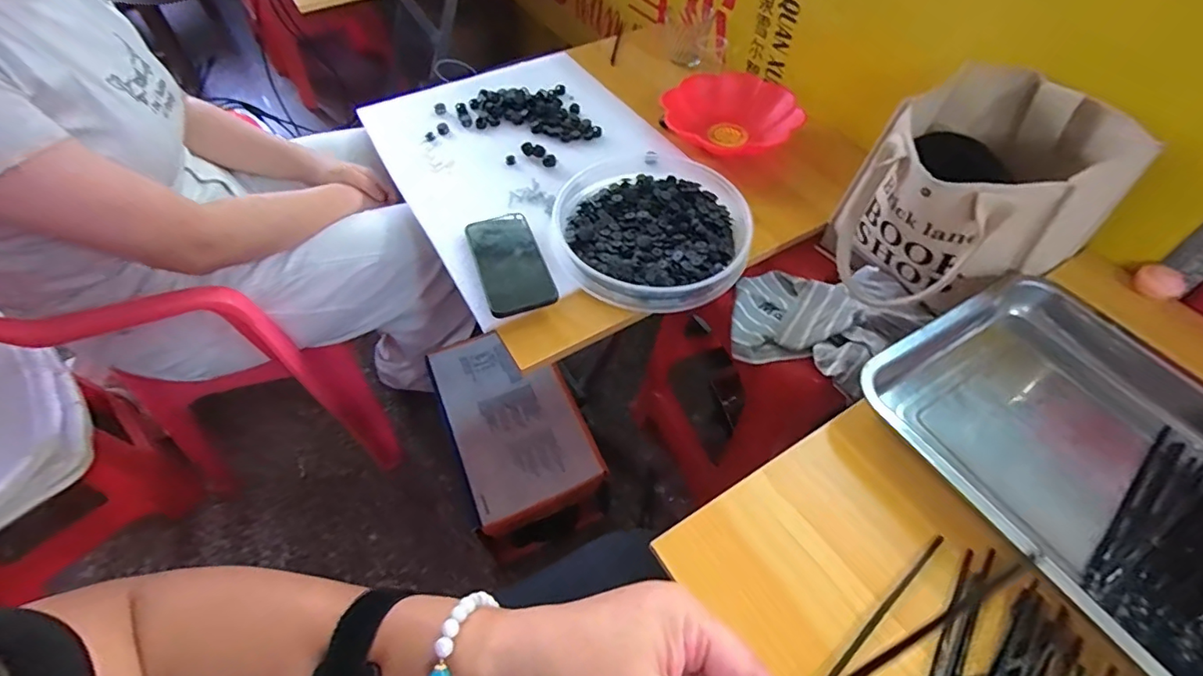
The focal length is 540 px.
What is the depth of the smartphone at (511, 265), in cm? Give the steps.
Opposite edges: (496, 217), (526, 312)
True size parallel to the image plane ≈ 11.7 cm
Size in pixels = √((526 - 496)² + (312 - 217)²) = 100 px
Distance = focal length × true size / size in pixels = 540 × 11.7 / 100 = 63.2 cm
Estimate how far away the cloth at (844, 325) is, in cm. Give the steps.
Opposite edges: (731, 318), (933, 318)
True size parallel to the image plane ≈ 23.2 cm
Size in pixels = 933 - 731 = 202 px
Distance = focal length × true size / size in pixels = 540 × 23.2 / 202 = 62.0 cm
